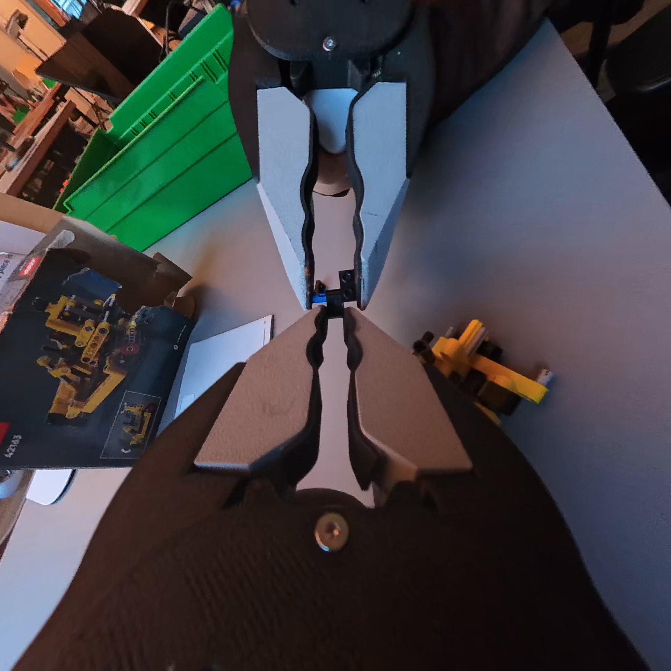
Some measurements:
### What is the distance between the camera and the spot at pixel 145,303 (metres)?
I'd estimate 0.272 m.

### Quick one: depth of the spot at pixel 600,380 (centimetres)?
It's roughly 12.7 cm from the lens.

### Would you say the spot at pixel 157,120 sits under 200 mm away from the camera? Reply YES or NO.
NO

